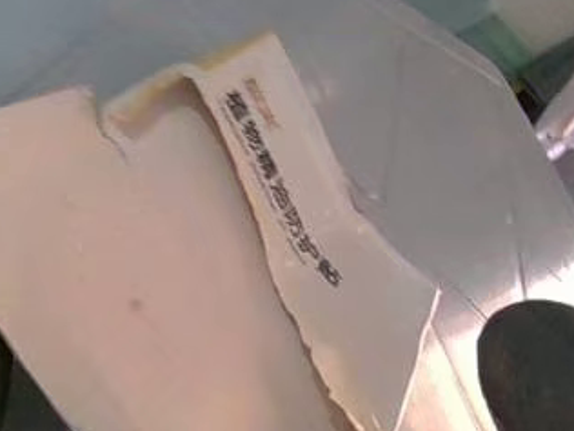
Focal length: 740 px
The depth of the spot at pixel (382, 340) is 186mm.
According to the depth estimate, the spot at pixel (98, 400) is 93mm from the camera.
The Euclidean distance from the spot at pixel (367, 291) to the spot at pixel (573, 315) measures 96mm.
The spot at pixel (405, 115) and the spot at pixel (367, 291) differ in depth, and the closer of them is the spot at pixel (367, 291).
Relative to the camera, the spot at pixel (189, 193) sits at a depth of 150mm.
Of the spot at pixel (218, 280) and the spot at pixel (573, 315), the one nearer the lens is the spot at pixel (573, 315).
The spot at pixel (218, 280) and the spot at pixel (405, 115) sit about 228mm from each other.
